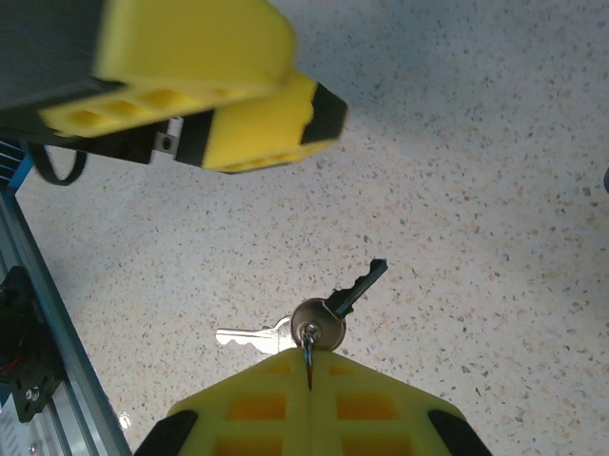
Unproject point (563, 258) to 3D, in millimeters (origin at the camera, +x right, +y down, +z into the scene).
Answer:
(133, 14, 190)

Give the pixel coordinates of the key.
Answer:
(354, 291)

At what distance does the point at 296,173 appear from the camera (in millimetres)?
295

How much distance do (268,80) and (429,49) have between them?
0.227 m

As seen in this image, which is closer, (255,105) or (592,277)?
(255,105)

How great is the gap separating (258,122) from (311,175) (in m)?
0.143

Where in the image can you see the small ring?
(307, 338)

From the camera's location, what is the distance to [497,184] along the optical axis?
217 mm

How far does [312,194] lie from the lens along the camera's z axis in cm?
28.1

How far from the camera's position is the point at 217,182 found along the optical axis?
1.113ft

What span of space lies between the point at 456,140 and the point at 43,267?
1.627 feet

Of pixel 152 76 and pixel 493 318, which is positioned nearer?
pixel 152 76

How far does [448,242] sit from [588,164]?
82 millimetres

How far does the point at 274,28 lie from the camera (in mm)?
81

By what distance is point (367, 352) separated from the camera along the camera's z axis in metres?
0.228

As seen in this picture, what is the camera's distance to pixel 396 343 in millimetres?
221

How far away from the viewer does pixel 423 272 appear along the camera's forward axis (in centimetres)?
22.4

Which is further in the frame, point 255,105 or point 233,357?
point 233,357

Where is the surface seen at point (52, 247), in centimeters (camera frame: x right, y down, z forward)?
(-31.5, 2.0, 46.0)
